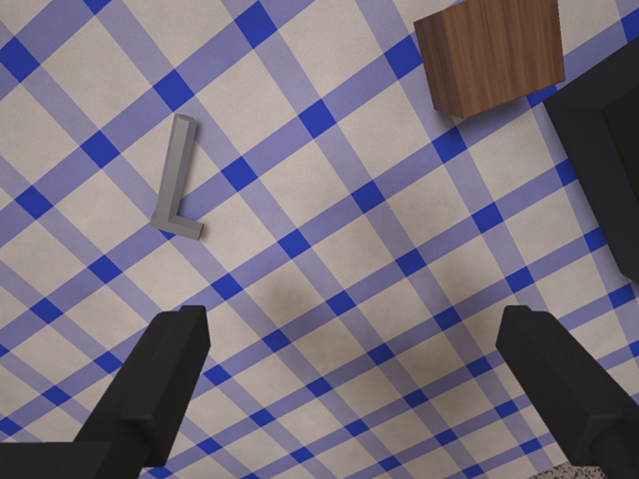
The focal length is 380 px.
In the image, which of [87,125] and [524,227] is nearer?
[87,125]

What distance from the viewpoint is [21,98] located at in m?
0.16

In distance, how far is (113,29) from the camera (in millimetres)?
154

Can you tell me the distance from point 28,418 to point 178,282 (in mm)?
145

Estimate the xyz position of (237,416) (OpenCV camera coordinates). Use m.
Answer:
(-0.053, 0.114, 0.245)

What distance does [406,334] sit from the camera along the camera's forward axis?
0.732 feet

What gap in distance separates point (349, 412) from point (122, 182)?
192 mm

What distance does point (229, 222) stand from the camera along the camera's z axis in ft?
0.62

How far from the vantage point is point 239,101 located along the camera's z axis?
167 mm

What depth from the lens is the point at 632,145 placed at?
5.61 inches

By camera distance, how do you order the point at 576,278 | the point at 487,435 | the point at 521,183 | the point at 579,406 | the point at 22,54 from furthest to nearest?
the point at 487,435, the point at 576,278, the point at 521,183, the point at 22,54, the point at 579,406

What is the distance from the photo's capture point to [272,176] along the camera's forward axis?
0.595 feet

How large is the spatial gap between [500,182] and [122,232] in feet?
0.62

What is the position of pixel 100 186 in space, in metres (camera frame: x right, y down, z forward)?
(-0.104, -0.025, 0.180)

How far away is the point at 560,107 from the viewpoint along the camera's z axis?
160mm

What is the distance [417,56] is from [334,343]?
0.16 m

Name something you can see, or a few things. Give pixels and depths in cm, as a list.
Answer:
- hex key [176, 181]: 17.2 cm
- block [490, 53]: 12.9 cm
